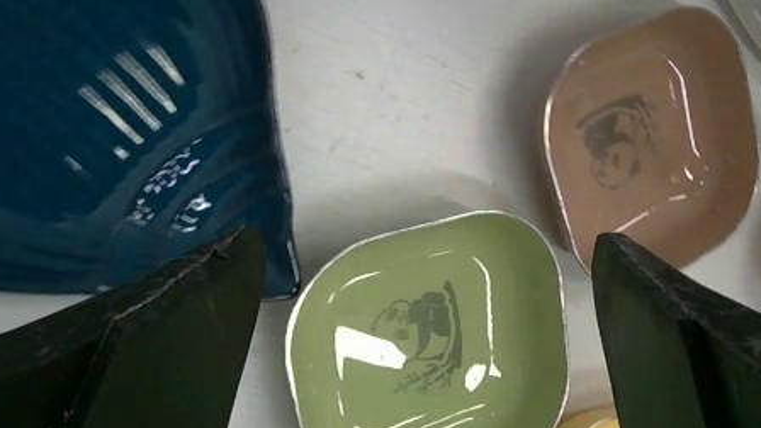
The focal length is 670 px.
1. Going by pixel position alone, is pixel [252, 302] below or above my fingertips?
In the camera image, pixel [252, 302] is below the fingertips.
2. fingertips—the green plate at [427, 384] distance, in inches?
Approximately 9.0 inches.
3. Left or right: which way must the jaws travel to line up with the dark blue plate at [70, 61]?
Should be left.
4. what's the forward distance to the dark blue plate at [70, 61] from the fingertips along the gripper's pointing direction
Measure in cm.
10.7 centimeters forward.
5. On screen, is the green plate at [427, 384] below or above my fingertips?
In the camera image, the green plate at [427, 384] is below the fingertips.
